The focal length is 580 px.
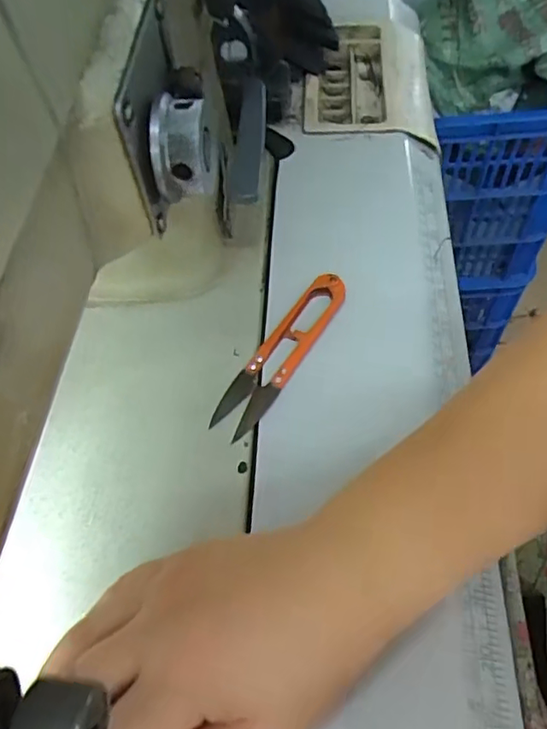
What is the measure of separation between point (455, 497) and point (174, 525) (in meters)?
0.136

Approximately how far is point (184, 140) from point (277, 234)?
0.189m

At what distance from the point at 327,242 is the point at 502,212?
0.467 meters

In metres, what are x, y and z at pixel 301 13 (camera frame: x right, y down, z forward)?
(0.022, -0.274, 0.453)

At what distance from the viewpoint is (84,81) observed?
18.1cm

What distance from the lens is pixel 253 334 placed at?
0.343 m

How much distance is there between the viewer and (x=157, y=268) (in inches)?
13.65

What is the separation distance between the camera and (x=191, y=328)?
352mm

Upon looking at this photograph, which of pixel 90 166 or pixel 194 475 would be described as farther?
pixel 194 475

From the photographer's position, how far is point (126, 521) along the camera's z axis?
0.949 feet

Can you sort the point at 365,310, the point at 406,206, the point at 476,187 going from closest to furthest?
the point at 365,310
the point at 406,206
the point at 476,187

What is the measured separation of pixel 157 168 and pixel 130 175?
0.014m

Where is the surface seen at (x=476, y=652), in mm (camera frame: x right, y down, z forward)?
(90, 128, 257)

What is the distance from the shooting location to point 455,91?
66.2cm

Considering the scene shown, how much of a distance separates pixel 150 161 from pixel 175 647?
17.6 cm

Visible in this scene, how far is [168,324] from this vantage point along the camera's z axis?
354 millimetres

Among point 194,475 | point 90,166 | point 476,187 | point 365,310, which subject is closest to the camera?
point 90,166

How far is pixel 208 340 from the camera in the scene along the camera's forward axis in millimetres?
347

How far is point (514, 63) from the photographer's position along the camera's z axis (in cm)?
62.8

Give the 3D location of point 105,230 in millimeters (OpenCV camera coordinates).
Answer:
(-62, -49, 213)

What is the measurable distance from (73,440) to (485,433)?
0.209m

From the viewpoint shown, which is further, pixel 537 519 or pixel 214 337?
pixel 214 337

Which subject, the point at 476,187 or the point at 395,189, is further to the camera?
the point at 476,187
